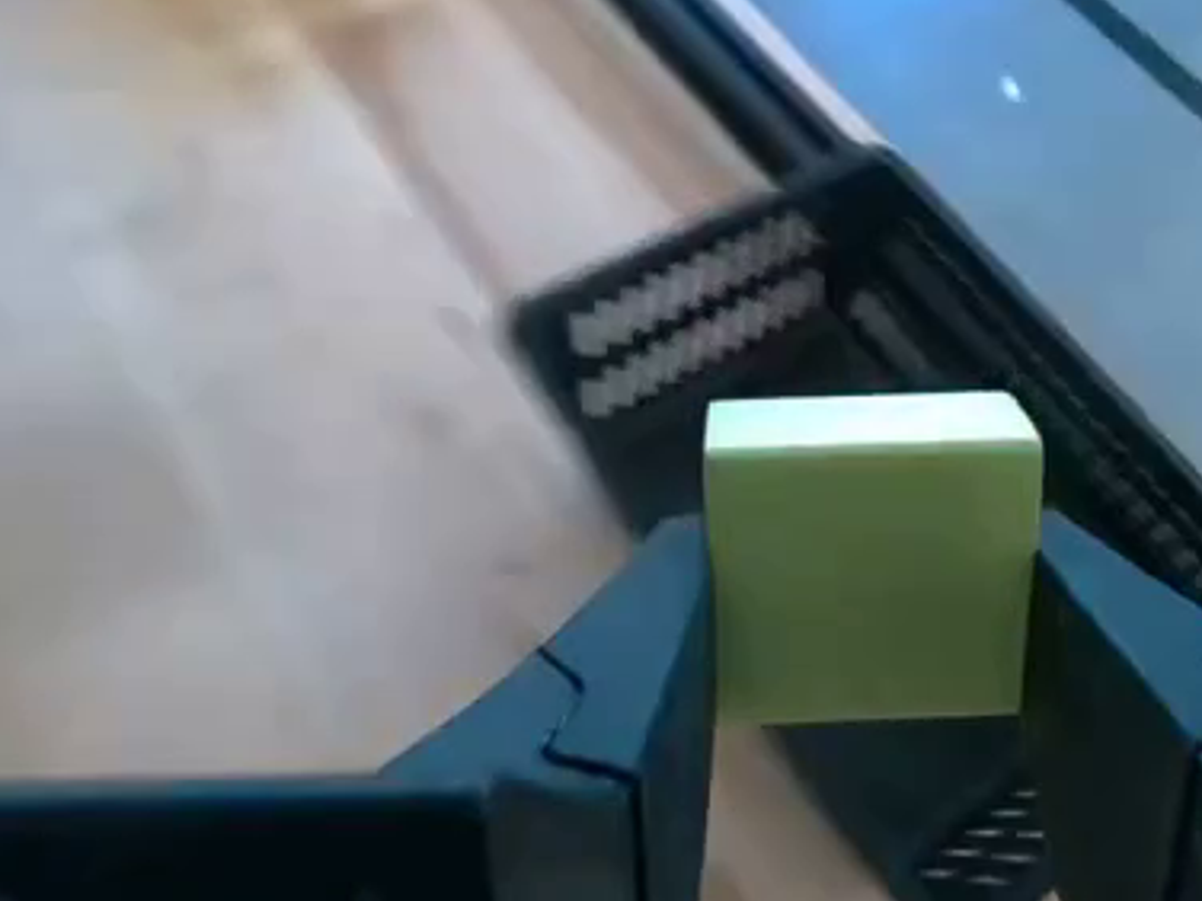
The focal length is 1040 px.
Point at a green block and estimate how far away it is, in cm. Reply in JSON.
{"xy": [874, 490], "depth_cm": 9.6}
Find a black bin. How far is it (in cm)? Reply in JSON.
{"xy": [823, 292], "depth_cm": 29.2}
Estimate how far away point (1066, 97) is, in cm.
174.1
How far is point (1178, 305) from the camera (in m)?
1.541
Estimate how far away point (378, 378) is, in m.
0.276
